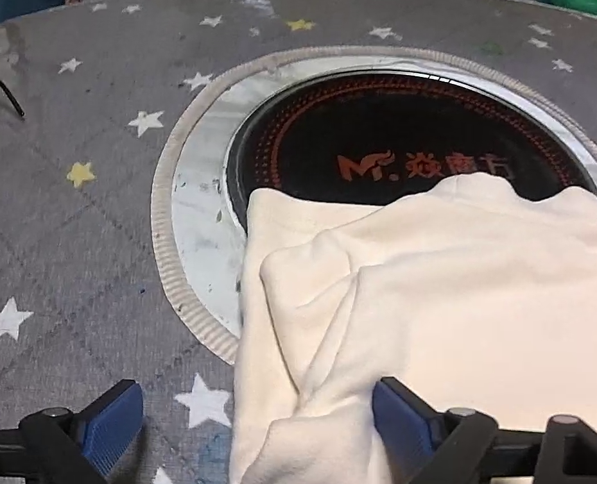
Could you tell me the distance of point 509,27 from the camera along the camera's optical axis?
443 millimetres

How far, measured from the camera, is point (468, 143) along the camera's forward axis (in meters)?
0.30

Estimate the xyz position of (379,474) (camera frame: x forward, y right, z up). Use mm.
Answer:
(123, 24, -65)

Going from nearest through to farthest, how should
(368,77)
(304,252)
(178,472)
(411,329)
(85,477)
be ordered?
(85,477) < (178,472) < (411,329) < (304,252) < (368,77)

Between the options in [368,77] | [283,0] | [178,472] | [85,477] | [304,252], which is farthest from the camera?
[283,0]

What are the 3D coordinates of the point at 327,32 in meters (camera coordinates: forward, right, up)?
(0.400, 0.028, 0.188)

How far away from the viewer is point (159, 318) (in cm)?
20.3

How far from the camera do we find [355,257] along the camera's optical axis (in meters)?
0.21

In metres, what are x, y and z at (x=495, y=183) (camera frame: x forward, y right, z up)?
(0.242, 0.107, 0.032)

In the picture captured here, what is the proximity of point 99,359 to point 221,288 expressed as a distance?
6.4cm

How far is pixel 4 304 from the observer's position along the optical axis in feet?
0.67

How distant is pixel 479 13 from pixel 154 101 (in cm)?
37.0

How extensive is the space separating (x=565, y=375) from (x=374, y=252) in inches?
3.99

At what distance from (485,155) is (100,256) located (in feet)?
0.80

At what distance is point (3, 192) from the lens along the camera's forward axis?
25.8 centimetres

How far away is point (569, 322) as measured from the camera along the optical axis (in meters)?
0.19

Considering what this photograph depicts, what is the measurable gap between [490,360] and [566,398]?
3.6 cm

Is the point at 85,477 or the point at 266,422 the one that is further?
the point at 266,422

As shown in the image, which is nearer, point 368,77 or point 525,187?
point 525,187

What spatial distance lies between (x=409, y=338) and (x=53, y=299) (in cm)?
16.4

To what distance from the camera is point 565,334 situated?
0.18 metres

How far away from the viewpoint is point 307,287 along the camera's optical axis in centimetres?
19.7

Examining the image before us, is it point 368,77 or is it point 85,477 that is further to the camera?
point 368,77
